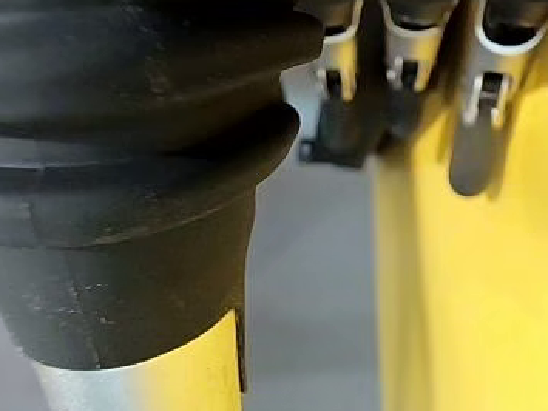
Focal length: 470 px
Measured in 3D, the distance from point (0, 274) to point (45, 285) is 0.6 centimeters.
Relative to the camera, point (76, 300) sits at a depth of 6.9 centimeters.
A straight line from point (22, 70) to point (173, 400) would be 5.6 centimeters long.
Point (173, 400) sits 8.1 centimeters from the camera.
